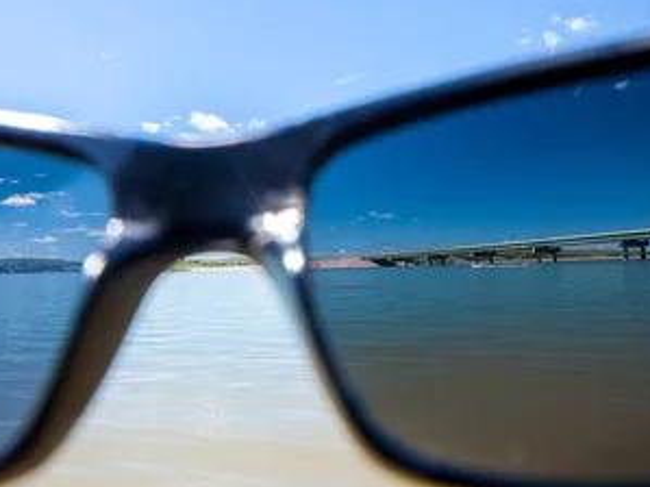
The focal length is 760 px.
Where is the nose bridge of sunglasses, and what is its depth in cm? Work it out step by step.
Position in the image: (211, 196)
Edges: (116, 190), (303, 205)
Size in the image = √((303 - 116)² + (205 - 190)²) = 188 px
Physical size ≈ 1.9 cm
Depth = focal length · physical size / size in the image = 760 · 1.9 / 188 = 7.7 cm
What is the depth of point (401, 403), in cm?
7.5
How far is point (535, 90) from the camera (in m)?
0.076
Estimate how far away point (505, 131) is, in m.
0.082
